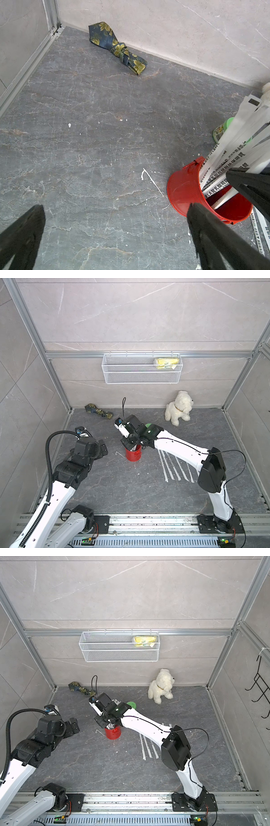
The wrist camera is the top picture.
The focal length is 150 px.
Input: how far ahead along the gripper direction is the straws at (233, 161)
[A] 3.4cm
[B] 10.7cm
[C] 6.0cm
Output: B
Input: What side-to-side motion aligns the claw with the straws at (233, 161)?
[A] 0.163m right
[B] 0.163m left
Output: A
